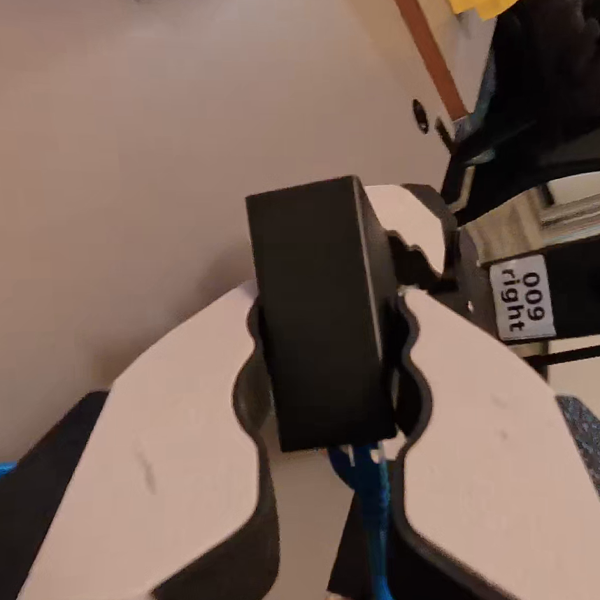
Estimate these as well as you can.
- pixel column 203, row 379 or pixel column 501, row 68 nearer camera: pixel column 203, row 379
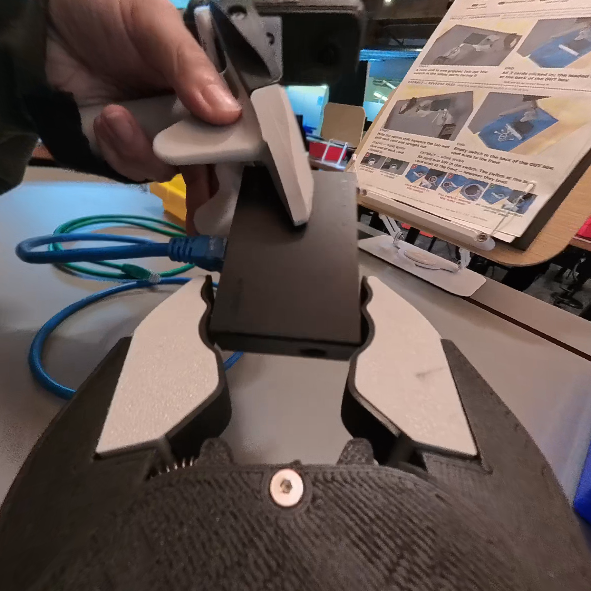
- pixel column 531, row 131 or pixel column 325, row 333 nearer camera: pixel column 325, row 333
